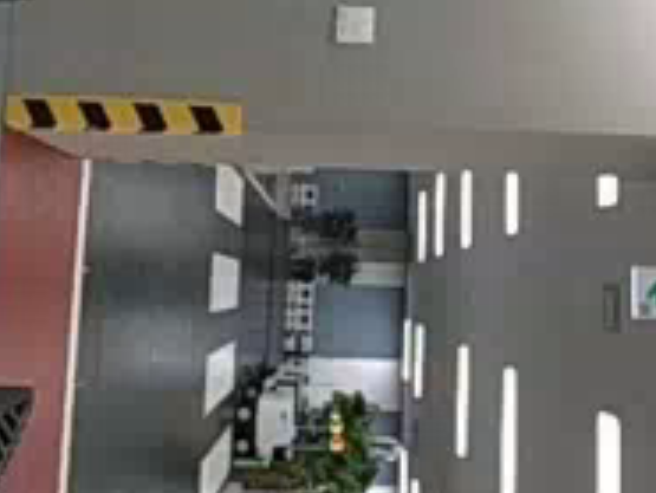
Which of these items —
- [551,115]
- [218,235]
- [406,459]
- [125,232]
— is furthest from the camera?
[406,459]

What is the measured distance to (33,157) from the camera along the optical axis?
3.018m

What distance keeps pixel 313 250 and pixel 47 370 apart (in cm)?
885.2

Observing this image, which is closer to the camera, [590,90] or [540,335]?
[590,90]

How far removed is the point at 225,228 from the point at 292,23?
538.1cm

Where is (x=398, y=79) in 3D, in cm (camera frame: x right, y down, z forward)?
(23.0, -54.7, 249.4)

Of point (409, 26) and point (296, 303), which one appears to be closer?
point (409, 26)

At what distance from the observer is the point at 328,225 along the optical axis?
1214.8 cm

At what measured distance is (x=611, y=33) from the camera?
8.192 feet

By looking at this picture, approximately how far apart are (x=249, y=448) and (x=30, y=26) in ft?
24.459

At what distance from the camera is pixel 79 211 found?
356.7 centimetres

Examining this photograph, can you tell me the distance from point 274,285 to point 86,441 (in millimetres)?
8361

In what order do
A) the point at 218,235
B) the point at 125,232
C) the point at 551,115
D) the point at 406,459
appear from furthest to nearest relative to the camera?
the point at 406,459 → the point at 218,235 → the point at 125,232 → the point at 551,115

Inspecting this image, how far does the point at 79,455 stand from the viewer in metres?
3.691

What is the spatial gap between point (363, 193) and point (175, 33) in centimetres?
973.9

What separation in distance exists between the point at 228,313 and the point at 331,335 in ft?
13.107

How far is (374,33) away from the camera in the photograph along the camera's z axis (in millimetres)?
2506

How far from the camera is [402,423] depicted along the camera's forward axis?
1193.7 centimetres

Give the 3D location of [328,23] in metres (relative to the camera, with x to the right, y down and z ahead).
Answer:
(-0.001, -0.744, 2.512)

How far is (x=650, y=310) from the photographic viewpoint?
132.58 inches

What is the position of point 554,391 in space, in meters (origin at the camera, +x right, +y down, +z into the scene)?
(1.573, 1.002, 5.498)

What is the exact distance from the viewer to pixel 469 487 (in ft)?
27.228
